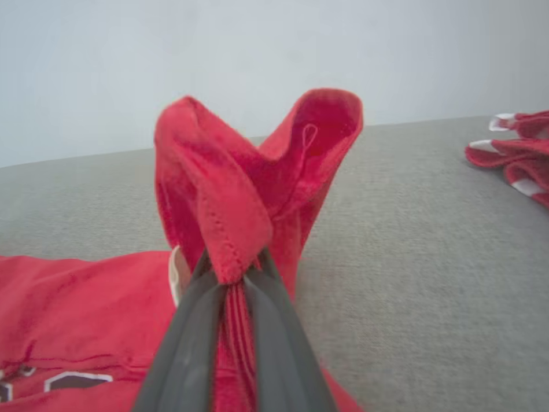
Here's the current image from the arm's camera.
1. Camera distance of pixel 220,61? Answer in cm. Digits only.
51.9
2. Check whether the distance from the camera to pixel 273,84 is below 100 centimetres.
Yes
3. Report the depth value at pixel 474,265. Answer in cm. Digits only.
17.6
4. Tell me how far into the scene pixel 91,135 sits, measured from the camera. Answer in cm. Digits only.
61.6
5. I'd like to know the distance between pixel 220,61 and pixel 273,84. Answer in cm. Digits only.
10.2
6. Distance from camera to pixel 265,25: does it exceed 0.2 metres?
Yes
